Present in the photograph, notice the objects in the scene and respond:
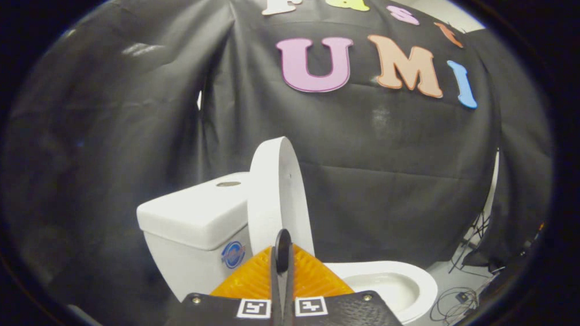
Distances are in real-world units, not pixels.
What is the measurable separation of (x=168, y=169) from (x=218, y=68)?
1.563 feet

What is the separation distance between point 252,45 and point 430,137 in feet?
2.844

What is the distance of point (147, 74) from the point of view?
1.187ft

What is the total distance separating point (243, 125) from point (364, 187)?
521mm

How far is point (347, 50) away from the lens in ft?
1.986

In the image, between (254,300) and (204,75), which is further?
(204,75)

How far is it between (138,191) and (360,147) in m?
0.721

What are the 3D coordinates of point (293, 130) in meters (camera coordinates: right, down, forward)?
(0.014, -0.136, 0.685)

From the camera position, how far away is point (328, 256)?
2.272ft

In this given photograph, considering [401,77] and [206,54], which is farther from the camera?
[401,77]

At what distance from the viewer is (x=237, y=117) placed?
0.657 meters

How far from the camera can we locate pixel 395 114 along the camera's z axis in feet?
2.023

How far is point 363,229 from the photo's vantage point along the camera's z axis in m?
0.662

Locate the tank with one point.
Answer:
(195, 218)

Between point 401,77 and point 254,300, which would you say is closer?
point 254,300

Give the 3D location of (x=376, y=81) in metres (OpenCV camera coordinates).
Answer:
(0.330, -0.365, 0.608)

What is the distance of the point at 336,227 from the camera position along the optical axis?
68.3 centimetres

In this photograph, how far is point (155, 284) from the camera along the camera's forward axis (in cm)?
34.9
